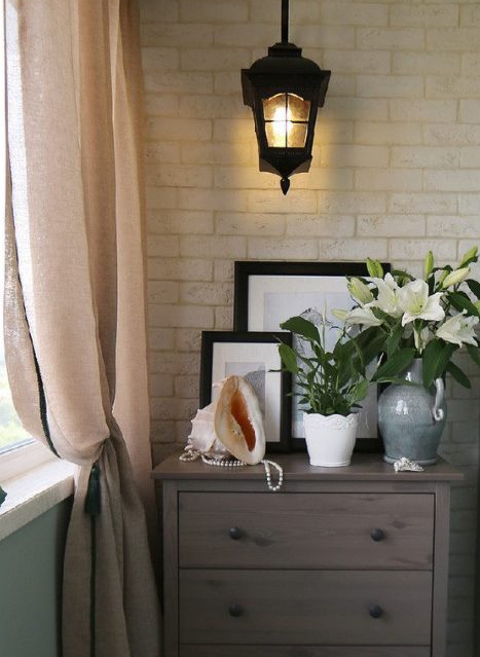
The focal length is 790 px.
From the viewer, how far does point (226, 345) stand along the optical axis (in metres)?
2.57

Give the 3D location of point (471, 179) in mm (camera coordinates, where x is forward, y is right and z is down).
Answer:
(2601, 785, -506)

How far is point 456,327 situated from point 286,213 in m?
0.76

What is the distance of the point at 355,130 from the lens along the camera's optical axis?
262cm

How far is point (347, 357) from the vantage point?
7.52 feet

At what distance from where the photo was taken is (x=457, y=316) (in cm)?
225

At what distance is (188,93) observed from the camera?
265 centimetres

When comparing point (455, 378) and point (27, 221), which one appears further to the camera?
point (455, 378)

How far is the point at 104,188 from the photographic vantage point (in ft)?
6.96

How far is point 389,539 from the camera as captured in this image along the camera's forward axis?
2215mm

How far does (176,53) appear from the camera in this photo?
2653mm

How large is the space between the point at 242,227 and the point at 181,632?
1.25 metres

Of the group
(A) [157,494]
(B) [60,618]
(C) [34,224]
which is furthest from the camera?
(A) [157,494]

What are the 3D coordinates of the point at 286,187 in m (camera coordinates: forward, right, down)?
(2.50, 0.15, -0.45)

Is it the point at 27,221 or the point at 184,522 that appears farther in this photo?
the point at 184,522

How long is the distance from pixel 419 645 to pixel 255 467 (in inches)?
26.3

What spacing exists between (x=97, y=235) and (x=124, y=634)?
103 cm

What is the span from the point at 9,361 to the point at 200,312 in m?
0.97

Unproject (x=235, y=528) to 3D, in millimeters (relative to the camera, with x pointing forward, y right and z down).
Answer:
(2236, -8, 550)

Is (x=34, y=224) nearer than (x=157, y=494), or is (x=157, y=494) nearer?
(x=34, y=224)

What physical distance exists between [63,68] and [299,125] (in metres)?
0.78

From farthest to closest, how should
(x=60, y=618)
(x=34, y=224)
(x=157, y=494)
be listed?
(x=157, y=494) → (x=60, y=618) → (x=34, y=224)

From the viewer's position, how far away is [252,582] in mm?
2254
